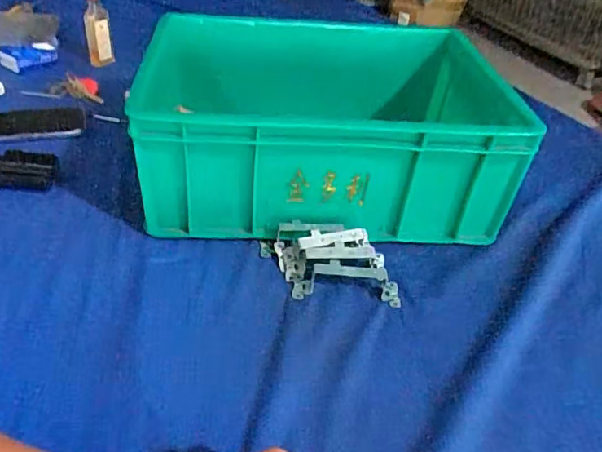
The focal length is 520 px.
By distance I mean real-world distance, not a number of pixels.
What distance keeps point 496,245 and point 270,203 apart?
258 millimetres

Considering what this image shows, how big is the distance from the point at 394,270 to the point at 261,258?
0.14m

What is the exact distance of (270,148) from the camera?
48.9 centimetres

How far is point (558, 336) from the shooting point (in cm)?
49.1

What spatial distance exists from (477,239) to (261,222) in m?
0.24

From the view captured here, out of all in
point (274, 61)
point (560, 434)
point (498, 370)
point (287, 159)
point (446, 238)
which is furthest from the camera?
point (274, 61)

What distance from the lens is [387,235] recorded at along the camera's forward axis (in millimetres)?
574

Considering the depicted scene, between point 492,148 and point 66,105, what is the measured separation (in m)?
0.58

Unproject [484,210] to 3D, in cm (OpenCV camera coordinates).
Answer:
(19.5, -1.6, 56.3)

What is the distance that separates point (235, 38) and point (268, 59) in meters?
0.06

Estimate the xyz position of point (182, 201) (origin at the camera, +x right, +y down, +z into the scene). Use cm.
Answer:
(-12.2, -2.5, 52.8)

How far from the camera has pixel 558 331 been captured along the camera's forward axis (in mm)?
497

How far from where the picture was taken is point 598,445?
0.40m

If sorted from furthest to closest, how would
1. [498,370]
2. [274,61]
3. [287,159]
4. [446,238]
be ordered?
[274,61], [446,238], [287,159], [498,370]

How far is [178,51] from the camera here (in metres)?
0.72

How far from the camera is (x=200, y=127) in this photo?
1.544 feet

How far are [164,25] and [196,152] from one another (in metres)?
0.29

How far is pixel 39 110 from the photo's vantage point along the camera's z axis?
2.397 feet

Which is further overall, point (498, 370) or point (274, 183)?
point (274, 183)

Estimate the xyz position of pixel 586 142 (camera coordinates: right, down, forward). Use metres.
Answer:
(0.420, -0.122, 0.787)

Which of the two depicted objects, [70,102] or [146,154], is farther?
[70,102]

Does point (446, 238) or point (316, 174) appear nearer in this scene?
point (316, 174)

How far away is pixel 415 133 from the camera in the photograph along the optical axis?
0.49 meters
